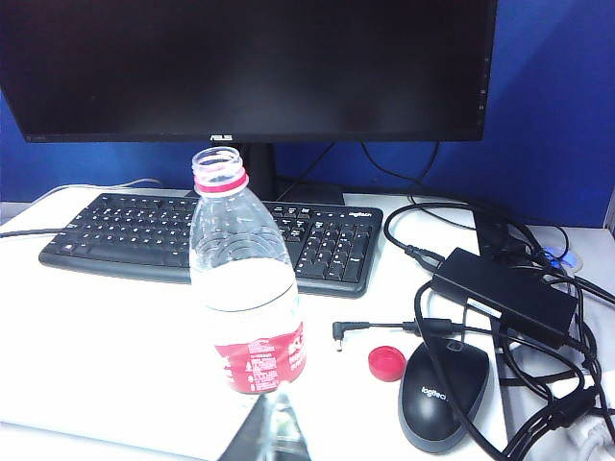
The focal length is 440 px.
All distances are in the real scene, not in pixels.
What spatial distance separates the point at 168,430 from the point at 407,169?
486mm

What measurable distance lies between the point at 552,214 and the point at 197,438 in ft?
1.928

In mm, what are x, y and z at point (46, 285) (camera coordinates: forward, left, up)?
(555, 337, -72)

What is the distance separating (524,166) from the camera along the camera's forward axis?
639 millimetres

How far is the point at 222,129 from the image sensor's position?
0.545 meters

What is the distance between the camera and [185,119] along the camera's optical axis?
548 millimetres

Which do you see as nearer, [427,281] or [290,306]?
[290,306]

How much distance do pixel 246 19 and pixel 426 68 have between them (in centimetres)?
19.4

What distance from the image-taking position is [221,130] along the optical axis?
1.791 ft

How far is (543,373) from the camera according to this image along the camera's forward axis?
445mm

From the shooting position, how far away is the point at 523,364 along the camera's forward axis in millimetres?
454

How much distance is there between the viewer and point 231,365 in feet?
1.092

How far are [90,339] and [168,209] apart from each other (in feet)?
0.712

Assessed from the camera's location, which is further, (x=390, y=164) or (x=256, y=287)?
(x=390, y=164)

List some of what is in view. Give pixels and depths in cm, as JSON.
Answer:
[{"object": "cap", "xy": [386, 363], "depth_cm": 39.3}, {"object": "table", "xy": [126, 327], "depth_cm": 47.7}, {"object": "plastic bottle", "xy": [248, 289], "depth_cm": 29.1}]

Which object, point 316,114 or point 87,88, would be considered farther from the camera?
point 87,88

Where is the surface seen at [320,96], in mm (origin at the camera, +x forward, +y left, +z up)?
(492, -8, 149)

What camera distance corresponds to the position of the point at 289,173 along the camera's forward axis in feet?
2.372
